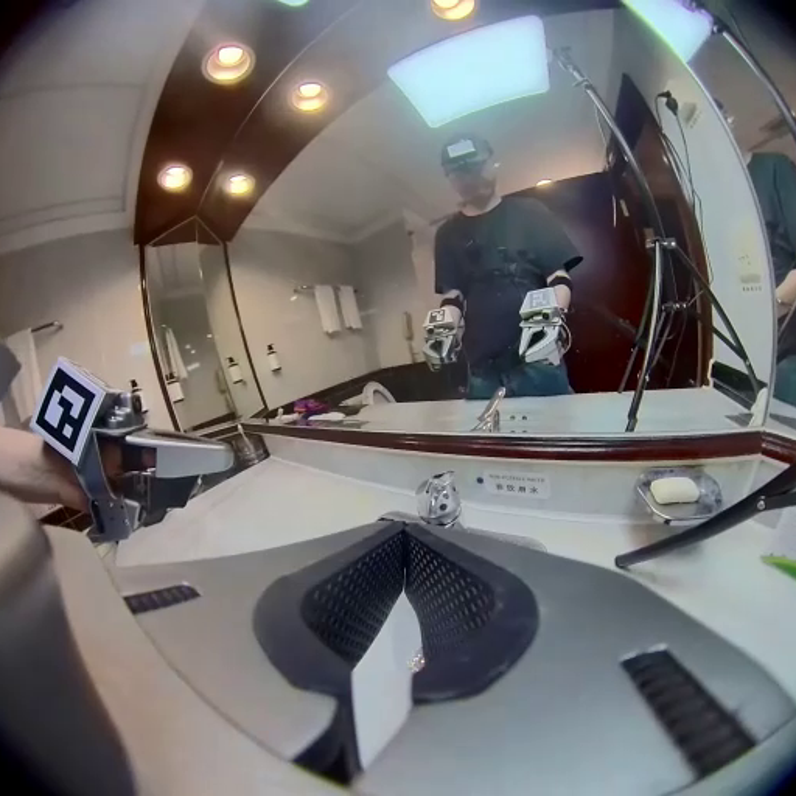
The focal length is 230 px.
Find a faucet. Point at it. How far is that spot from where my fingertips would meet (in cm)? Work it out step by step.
Where the fingertips would meet: at (393, 511), depth ≈ 10.7 cm
Faucet: at (439, 499), depth ≈ 26.6 cm
Ahead = object depth - fingertip depth = 26.6 - 10.7 = 15.9 cm
Right of the fingertips ≈ 4.4 cm
Down from the fingertips ≈ 6.5 cm
Straight-line distance = √(ahead² + right² + down²) = √(15.9² + 4.4² + 6.5²) = 17.7 cm
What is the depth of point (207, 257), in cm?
99.7
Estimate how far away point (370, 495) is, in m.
0.47
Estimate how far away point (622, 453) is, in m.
0.23
